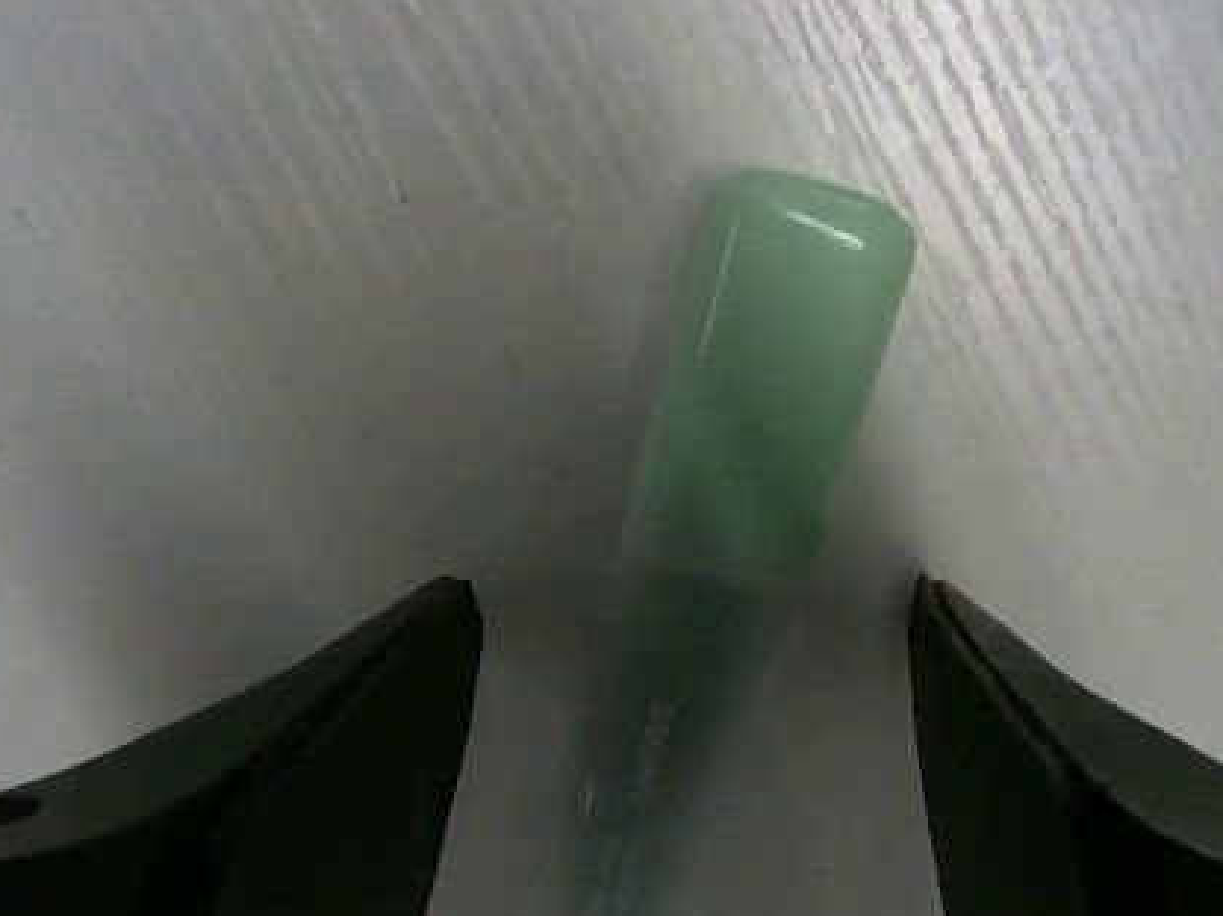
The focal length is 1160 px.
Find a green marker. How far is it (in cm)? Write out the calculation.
Position in the image: (794, 278)
Edges: (626, 538), (794, 584)
Size in pixels = √((794 - 626)² + (584 - 538)²) = 174 px
Real size ≈ 2.2 cm
Depth = focal length × real size / size in pixels = 1160 × 2.2 / 174 = 14.7 cm
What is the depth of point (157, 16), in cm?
13.1
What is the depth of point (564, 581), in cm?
14.9
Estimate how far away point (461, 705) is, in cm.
13.9
